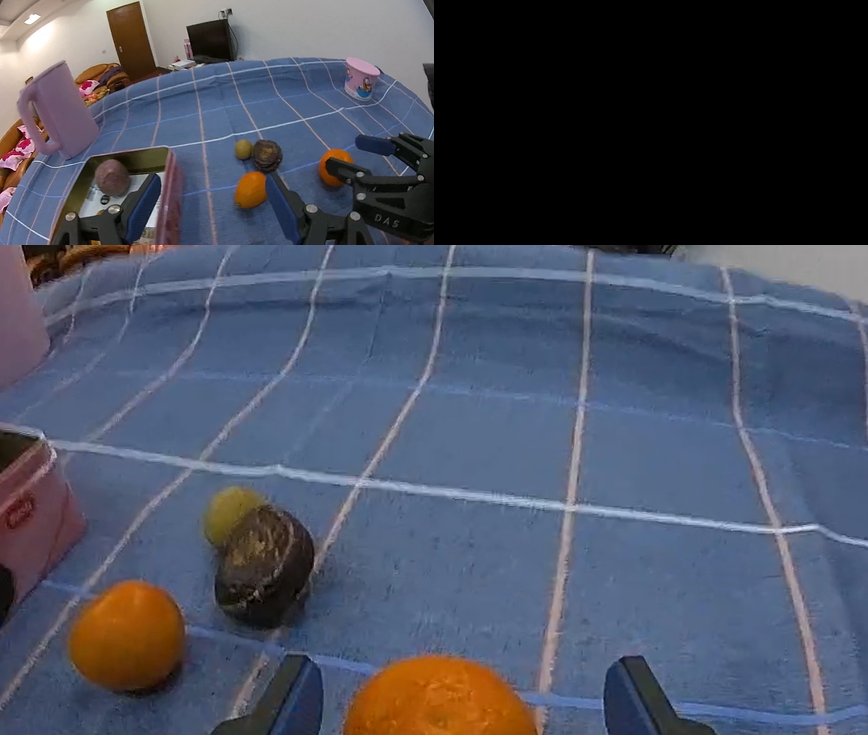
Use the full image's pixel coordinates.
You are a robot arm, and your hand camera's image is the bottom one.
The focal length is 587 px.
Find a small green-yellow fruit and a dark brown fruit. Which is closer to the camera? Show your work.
Small green-yellow fruit: pixel (231, 514), depth: about 20.4 cm
Dark brown fruit: pixel (263, 566), depth: about 17.9 cm
Compare the depths: 17.9 < 20.4
Closer to the camera: dark brown fruit
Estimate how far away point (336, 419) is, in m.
0.29
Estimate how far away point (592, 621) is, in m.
0.19
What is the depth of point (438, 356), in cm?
33.3
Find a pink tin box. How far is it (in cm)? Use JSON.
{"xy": [16, 514], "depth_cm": 18.6}
